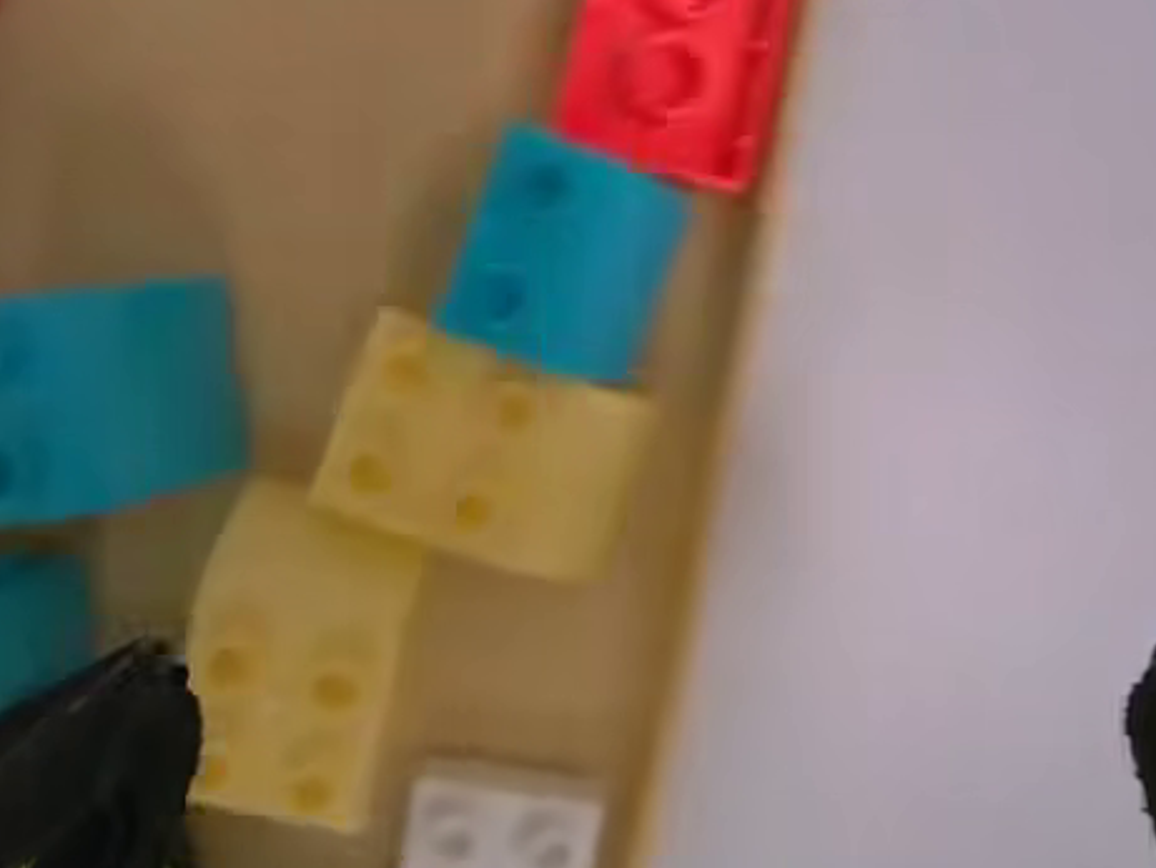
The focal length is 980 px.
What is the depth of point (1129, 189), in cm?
17.8
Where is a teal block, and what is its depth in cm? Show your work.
Location: (572, 239)
Edge pixels: (528, 362), (606, 157)
Size in the image = √((606 − 528)² + (362 − 157)²) = 219 px
Actual size ≈ 3.2 cm
Distance from the camera = focal length × actual size / size in the image = 980 × 3.2 / 219 = 14.3 cm
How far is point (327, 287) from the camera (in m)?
0.169
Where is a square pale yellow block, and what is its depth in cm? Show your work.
Location: (480, 457)
Edge pixels: (341, 403), (623, 502)
Size in the image = √((623 − 341)² + (502 − 403)²) = 299 px
Actual size ≈ 5.0 cm
Distance from the camera = focal length × actual size / size in the image = 980 × 5.0 / 299 = 16.4 cm
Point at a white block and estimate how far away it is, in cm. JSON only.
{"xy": [502, 841], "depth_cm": 16.5}
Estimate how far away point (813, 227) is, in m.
0.174
